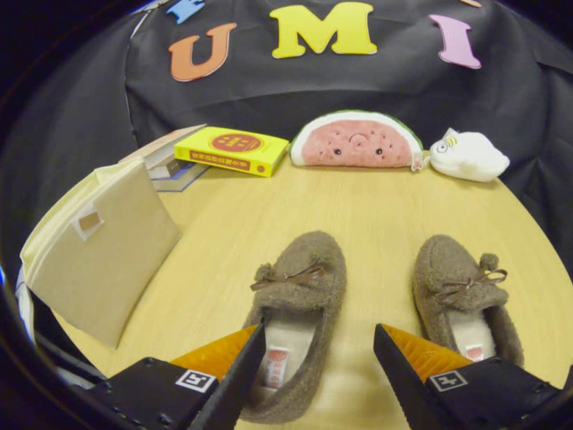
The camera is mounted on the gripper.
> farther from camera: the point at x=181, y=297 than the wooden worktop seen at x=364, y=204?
No.
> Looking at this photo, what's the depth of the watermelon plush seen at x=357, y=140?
43.6 centimetres.
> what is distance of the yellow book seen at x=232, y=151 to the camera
51.6 centimetres.
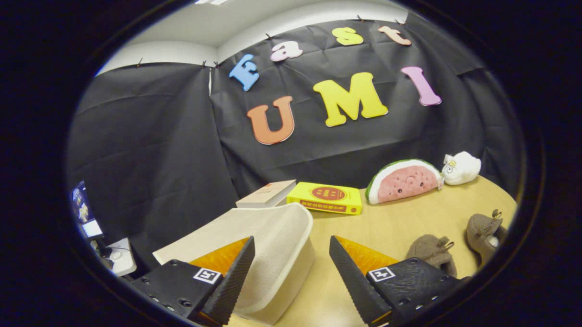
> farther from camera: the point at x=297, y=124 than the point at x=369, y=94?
Yes.
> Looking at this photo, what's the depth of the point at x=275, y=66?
85.6 centimetres.
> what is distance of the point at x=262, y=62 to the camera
88.7 centimetres.
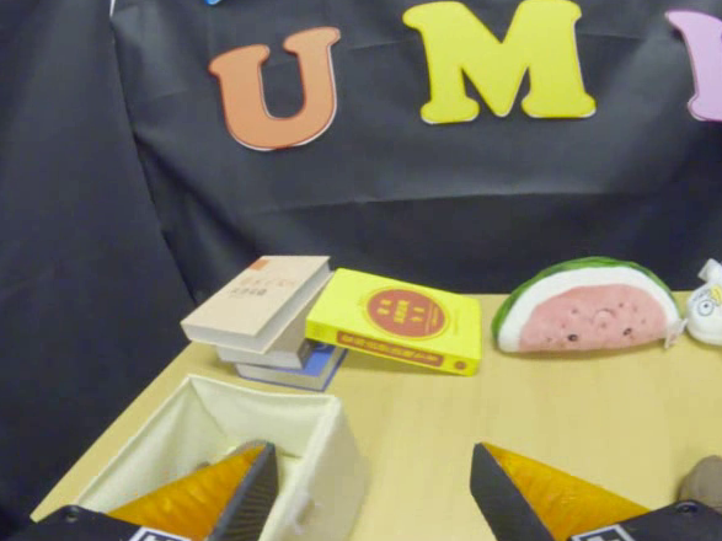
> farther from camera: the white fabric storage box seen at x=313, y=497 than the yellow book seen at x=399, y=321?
No.
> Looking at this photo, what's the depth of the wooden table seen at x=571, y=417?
43.6 centimetres.
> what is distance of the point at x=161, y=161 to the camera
95.0 centimetres.
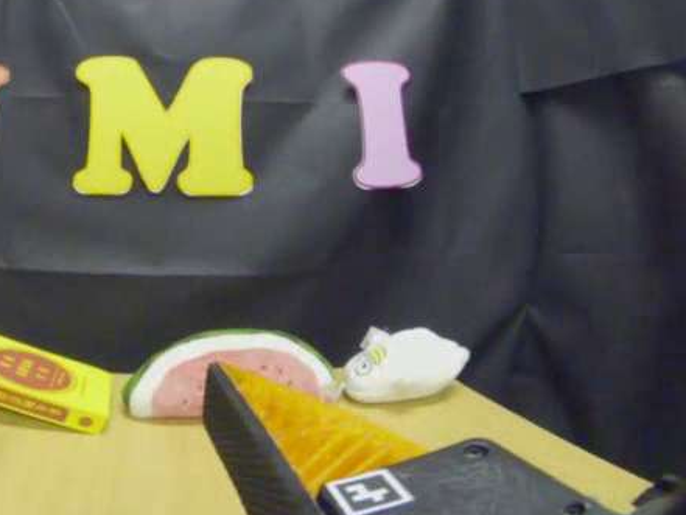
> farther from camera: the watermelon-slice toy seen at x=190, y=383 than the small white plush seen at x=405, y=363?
No.
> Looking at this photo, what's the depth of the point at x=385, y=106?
105.9 centimetres.
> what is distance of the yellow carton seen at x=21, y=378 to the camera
56.0 centimetres.
